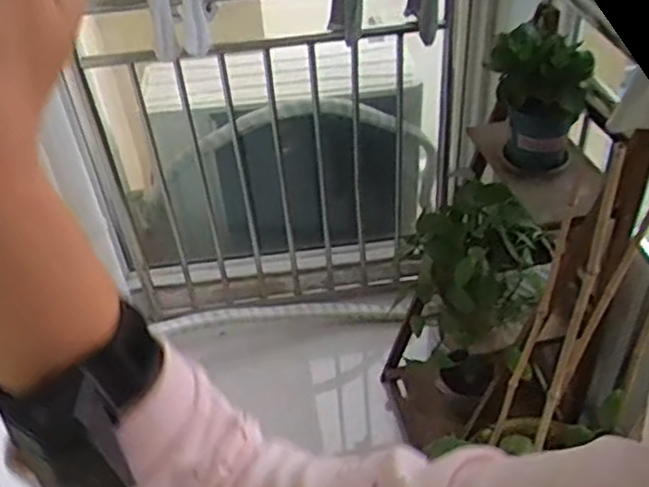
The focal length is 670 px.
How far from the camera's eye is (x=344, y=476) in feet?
1.034

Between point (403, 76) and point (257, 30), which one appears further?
point (257, 30)

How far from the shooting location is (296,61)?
1787 millimetres

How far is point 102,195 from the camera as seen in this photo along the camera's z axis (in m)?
1.914

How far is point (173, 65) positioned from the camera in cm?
164.9

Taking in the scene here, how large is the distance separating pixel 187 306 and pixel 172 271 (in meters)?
0.136

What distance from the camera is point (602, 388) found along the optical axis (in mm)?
1686

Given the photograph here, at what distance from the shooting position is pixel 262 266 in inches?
84.74

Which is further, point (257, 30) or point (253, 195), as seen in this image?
point (257, 30)

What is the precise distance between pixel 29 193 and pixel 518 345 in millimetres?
1312

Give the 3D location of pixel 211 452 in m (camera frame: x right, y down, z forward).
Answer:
(-0.057, 0.105, 0.340)

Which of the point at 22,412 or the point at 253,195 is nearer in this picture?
the point at 22,412

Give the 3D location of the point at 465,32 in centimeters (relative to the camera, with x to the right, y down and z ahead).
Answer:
(38.4, -57.5, 183.9)

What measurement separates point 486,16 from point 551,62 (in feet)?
2.360

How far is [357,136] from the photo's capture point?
2.006m

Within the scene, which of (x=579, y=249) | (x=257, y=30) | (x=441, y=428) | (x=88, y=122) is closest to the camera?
(x=579, y=249)

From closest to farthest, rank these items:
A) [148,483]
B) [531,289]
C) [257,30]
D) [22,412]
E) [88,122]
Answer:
1. [22,412]
2. [148,483]
3. [531,289]
4. [88,122]
5. [257,30]

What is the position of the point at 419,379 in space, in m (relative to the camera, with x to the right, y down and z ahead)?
(0.268, 0.381, 1.889)

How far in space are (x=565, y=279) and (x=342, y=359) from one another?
139.7 cm

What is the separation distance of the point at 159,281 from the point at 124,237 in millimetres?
208

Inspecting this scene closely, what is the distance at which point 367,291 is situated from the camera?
225.8 cm

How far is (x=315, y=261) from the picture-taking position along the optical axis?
2.184m

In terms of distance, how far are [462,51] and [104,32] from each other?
148.1cm
